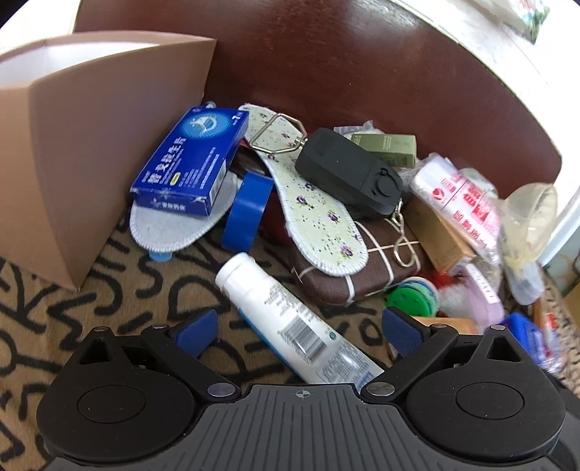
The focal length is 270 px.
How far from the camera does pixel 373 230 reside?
0.688 ft

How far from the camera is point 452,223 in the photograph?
0.677 feet

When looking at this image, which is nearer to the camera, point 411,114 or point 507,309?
point 507,309

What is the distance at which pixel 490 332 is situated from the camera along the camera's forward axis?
0.262 ft

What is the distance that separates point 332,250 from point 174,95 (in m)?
0.184

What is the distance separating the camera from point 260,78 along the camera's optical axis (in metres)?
0.273

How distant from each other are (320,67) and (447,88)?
171 mm

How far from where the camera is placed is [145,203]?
15.6 centimetres

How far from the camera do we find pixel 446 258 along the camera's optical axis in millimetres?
202

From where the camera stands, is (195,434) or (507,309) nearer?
(195,434)

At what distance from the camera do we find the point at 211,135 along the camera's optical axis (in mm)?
185

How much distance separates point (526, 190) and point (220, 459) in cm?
30.9

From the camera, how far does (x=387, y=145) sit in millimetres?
222

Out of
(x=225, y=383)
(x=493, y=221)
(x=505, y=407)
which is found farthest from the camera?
(x=493, y=221)

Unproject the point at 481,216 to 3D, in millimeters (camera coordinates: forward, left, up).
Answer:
(202, -162, 26)

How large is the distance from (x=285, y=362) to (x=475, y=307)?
16.4cm

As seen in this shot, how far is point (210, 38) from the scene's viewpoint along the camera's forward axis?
0.225 metres

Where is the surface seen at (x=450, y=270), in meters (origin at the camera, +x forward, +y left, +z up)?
(0.201, -0.125, -0.020)

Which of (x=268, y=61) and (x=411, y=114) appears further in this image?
(x=411, y=114)

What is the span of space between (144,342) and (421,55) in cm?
37.7

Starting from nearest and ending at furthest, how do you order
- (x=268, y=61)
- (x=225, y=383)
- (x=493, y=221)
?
(x=225, y=383)
(x=493, y=221)
(x=268, y=61)

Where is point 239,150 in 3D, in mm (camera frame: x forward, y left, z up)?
(216, 51, 81)

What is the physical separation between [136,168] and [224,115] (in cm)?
8.6
